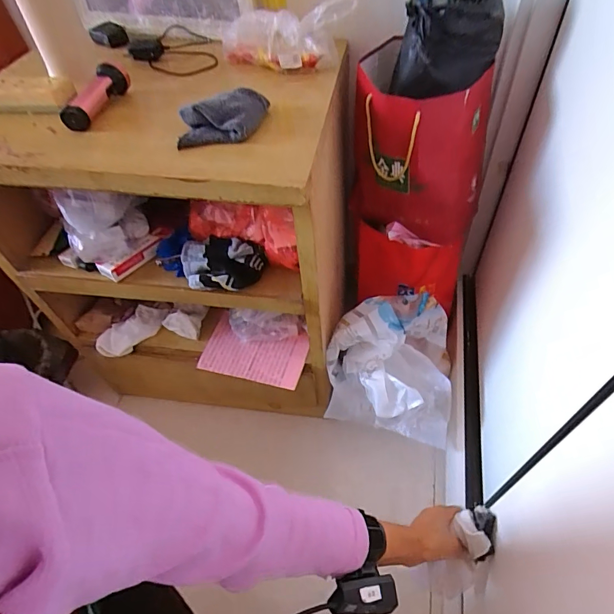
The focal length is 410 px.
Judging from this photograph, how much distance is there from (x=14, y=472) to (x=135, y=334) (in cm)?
76.3

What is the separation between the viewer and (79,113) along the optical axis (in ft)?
1.993

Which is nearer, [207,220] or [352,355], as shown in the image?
[207,220]

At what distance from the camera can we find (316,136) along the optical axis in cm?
56.0

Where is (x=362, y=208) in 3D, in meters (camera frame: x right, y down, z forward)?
(0.123, -0.201, 0.863)

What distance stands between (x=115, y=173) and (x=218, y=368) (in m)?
0.416

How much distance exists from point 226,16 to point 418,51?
0.356 metres

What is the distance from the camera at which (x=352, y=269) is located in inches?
46.49

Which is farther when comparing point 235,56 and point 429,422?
point 429,422

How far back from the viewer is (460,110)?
0.624 m

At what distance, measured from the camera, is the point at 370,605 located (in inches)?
15.46

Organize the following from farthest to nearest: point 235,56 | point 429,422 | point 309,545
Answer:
point 429,422 → point 235,56 → point 309,545

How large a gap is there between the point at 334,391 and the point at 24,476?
0.732 metres

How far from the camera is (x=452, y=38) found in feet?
2.071

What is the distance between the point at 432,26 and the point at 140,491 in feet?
2.309

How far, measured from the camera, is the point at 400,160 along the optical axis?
69.7 centimetres

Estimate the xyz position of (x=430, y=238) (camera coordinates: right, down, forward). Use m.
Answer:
(0.259, -0.138, 0.830)

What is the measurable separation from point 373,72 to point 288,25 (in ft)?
0.572

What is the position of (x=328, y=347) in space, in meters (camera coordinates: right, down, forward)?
(0.049, 0.084, 0.816)

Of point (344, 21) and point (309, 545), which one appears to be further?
point (344, 21)

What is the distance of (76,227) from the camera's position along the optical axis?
69.7 cm

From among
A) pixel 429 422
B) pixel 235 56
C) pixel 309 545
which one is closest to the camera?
pixel 309 545

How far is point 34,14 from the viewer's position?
68.5 cm
